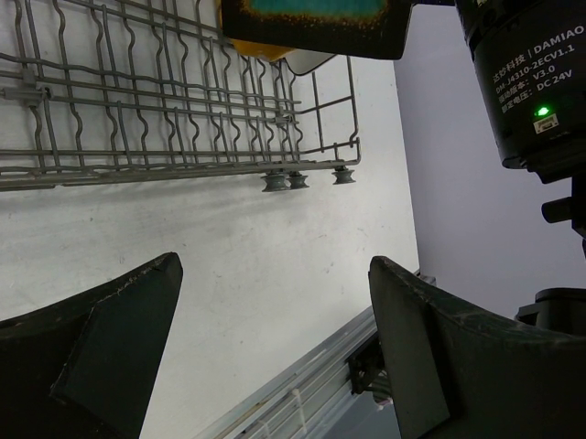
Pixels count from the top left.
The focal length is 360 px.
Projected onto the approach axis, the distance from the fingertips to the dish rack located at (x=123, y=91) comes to 218 mm.
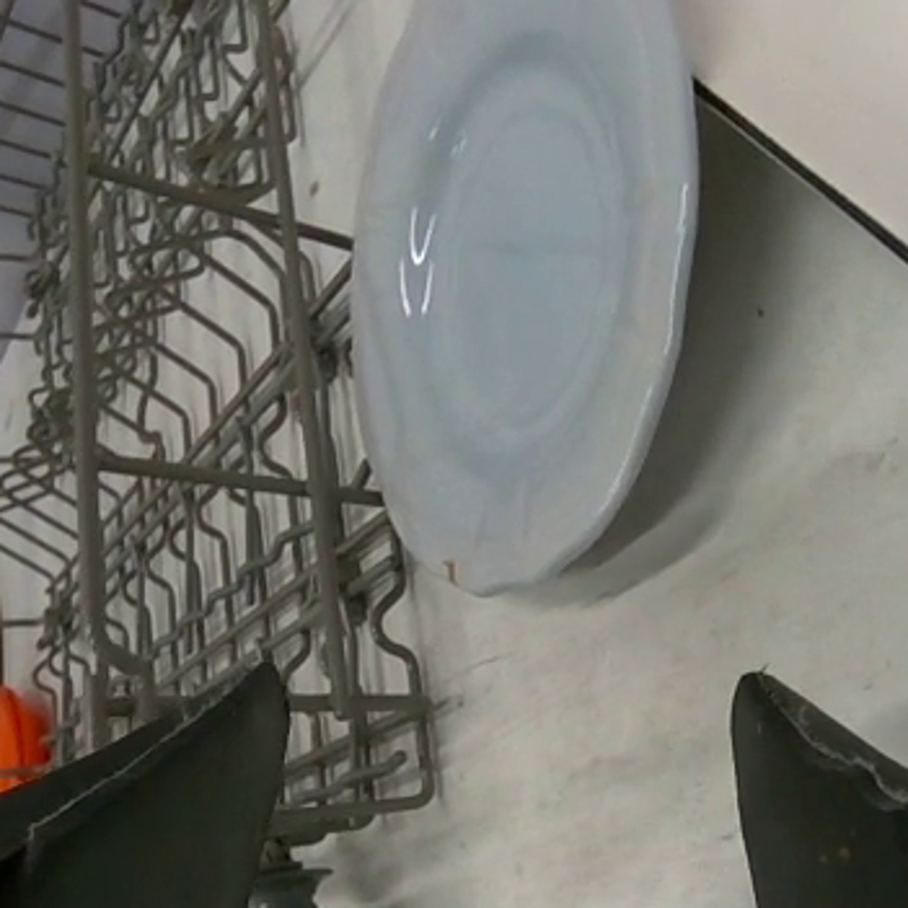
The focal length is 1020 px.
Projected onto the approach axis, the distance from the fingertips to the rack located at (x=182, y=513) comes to 207 mm.
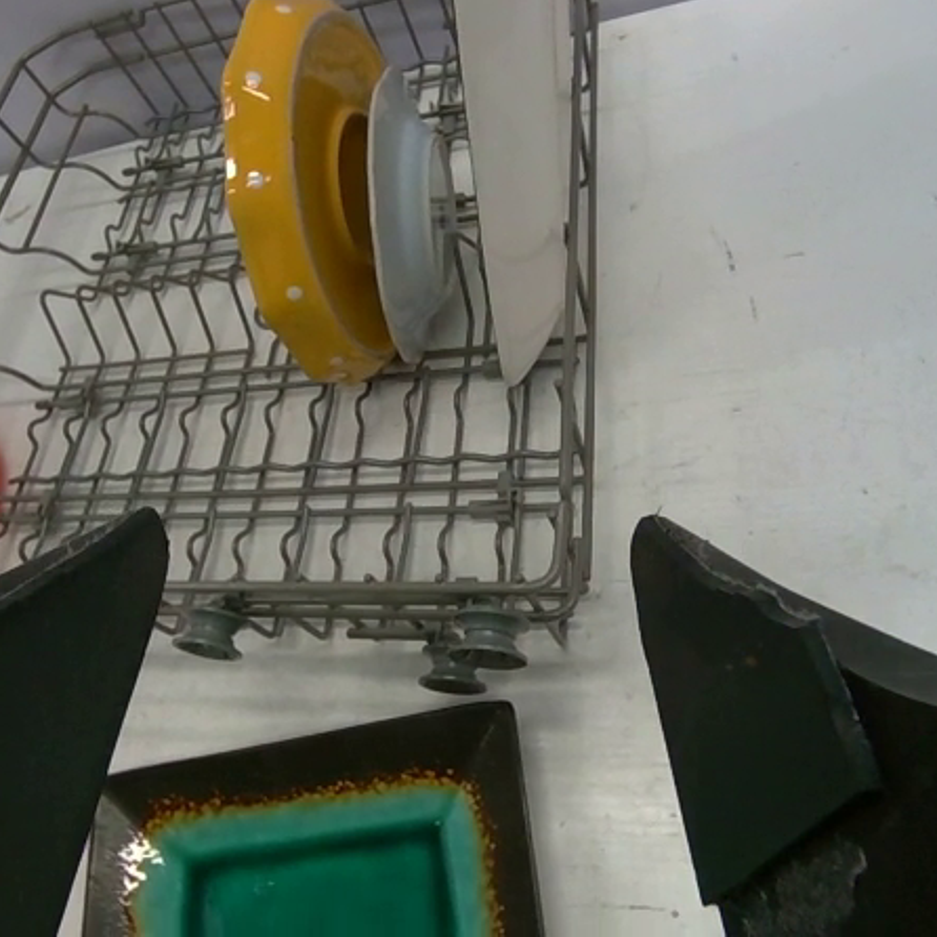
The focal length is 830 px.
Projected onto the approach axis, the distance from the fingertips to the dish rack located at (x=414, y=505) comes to 167 mm.
